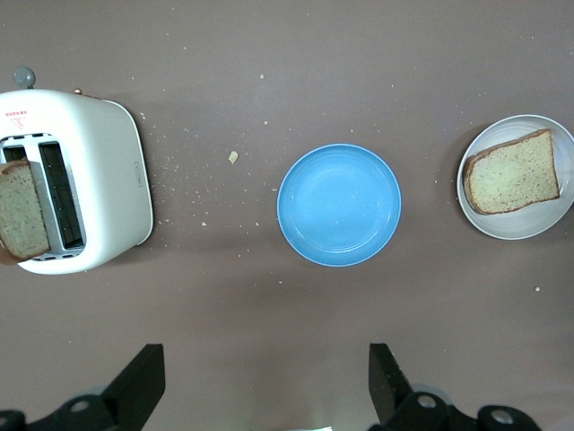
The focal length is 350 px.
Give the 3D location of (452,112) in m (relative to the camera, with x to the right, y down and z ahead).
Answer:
(0.258, -0.169, 0.548)

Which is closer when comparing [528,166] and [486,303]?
[528,166]

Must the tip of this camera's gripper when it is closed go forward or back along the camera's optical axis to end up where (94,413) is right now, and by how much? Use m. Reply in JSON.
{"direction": "back", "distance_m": 0.064}

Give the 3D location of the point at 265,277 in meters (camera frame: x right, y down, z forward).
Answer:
(-0.042, 0.099, 0.601)

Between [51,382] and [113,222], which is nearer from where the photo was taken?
[113,222]

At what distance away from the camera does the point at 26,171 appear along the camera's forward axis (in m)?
0.40

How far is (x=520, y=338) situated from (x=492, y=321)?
6.5 centimetres

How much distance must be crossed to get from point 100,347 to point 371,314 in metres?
0.49

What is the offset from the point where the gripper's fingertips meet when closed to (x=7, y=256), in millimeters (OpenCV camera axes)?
(-286, -24, 197)

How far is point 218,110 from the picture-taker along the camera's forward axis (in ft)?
1.79

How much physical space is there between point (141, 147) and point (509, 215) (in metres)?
0.61

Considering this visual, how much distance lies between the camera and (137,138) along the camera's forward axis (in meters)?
0.53

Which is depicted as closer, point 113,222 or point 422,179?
point 113,222

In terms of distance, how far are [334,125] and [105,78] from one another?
1.189 ft

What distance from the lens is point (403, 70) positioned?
53.5cm

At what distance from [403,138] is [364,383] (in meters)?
0.45

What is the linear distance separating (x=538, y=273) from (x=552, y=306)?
0.07m

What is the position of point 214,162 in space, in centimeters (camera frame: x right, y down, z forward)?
(-12.2, -9.1, 56.1)

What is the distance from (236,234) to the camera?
1.921 ft

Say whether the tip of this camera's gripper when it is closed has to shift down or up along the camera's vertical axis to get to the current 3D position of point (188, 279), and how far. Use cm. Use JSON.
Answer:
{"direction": "down", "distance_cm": 4.2}

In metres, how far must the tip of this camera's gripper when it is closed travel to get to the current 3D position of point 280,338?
0.49

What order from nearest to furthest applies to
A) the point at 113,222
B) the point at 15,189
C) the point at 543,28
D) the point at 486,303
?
the point at 15,189
the point at 113,222
the point at 543,28
the point at 486,303

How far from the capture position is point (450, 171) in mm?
567

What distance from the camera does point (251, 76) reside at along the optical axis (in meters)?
0.54

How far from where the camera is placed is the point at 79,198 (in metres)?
0.41

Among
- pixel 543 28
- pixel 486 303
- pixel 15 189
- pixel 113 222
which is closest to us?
pixel 15 189

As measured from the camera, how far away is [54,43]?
1.712 ft
